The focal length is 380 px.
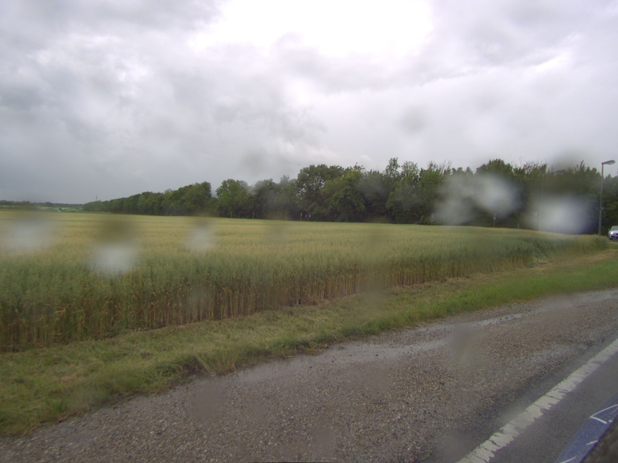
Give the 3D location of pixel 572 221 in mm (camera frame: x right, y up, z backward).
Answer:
(41818, 1507, -62671)

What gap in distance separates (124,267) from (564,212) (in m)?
67.8

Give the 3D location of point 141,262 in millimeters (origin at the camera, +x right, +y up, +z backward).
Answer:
(-2964, -521, -6697)

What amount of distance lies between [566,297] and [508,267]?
21.6 feet

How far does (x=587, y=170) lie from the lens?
60.1m

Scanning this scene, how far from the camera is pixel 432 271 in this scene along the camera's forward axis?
38.9 feet

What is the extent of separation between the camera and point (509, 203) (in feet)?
204

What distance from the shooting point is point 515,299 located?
8.21 metres

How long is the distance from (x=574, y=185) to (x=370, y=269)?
67914 millimetres

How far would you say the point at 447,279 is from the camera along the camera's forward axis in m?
11.8

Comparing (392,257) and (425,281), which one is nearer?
(392,257)

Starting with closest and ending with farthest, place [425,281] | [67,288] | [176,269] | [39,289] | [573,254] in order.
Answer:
[39,289]
[67,288]
[176,269]
[425,281]
[573,254]

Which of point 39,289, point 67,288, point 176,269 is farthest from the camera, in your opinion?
point 176,269

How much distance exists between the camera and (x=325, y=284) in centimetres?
867

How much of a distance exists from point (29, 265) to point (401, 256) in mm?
8496

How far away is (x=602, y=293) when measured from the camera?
9.38m

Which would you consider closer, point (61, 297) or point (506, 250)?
point (61, 297)

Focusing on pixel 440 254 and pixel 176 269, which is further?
pixel 440 254

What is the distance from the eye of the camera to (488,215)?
66.4 meters

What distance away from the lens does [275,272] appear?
794cm

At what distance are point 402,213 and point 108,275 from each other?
250 feet

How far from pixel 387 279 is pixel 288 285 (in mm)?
3559

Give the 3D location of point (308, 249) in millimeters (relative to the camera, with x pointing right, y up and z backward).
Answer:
(-29, -454, -9915)
